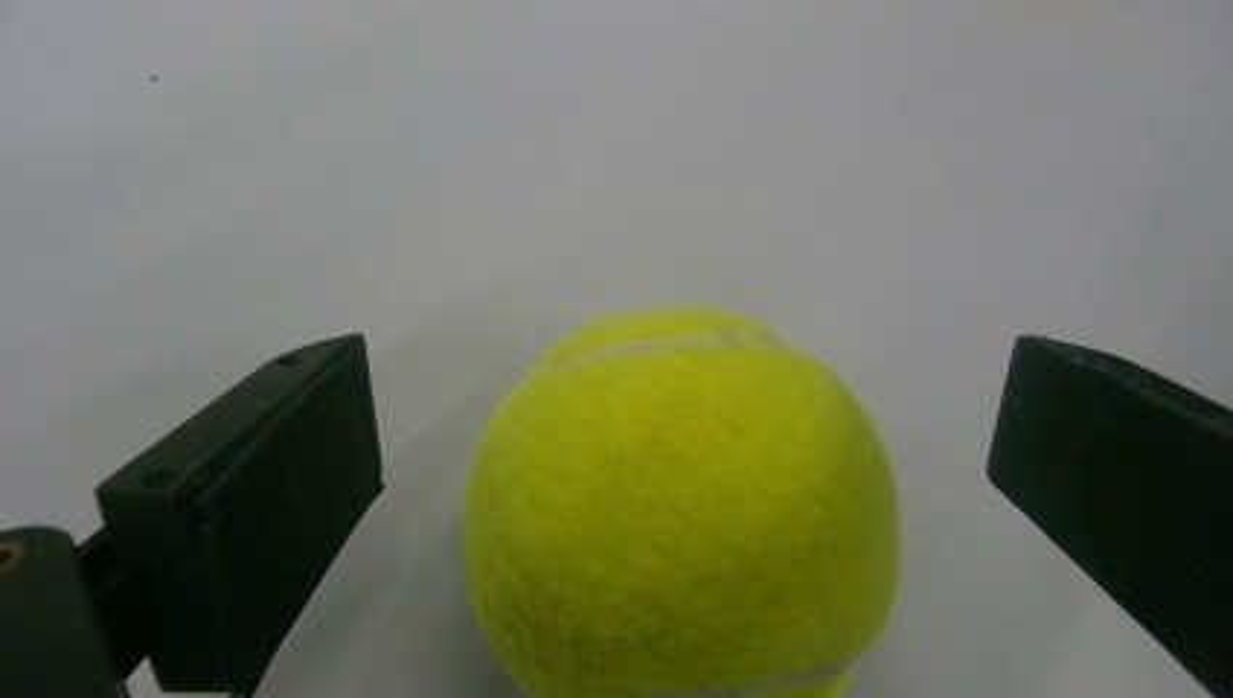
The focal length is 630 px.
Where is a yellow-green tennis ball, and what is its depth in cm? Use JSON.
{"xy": [681, 530], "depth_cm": 6.9}
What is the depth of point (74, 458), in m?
0.114
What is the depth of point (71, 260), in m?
0.125
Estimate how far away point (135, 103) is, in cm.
13.9
